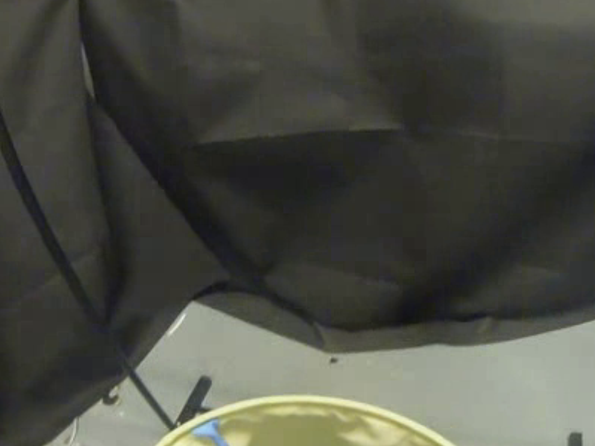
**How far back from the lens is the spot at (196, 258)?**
45.2 inches

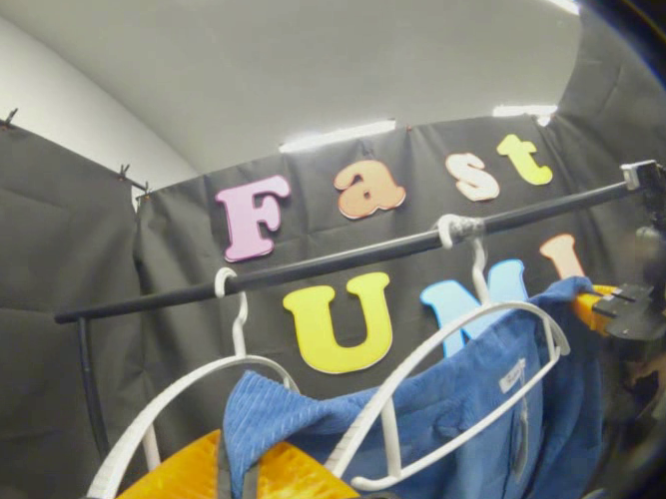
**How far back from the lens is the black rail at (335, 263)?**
11.0 inches

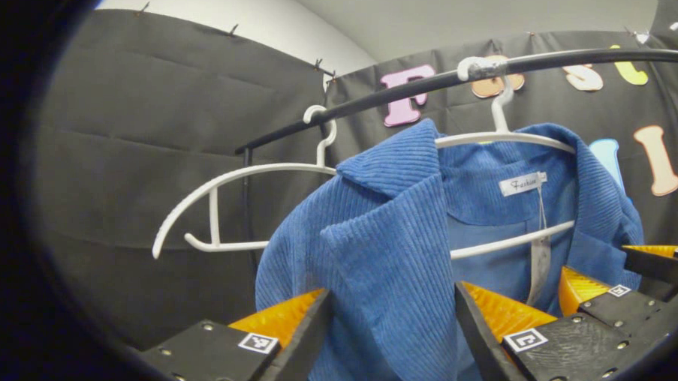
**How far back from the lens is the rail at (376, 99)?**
10.0 inches

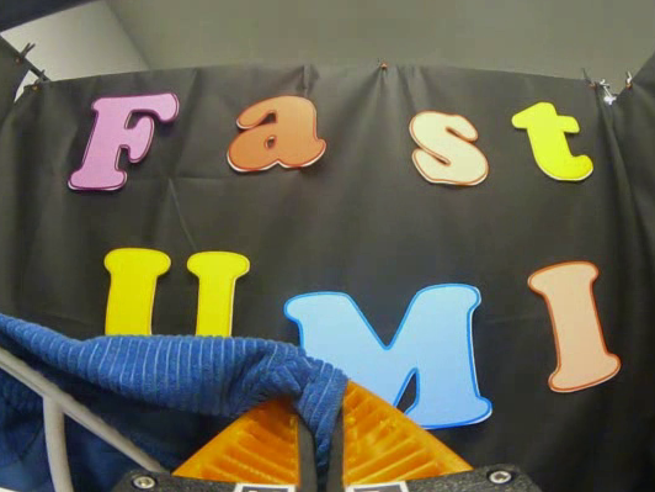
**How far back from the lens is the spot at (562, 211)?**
28.5 inches

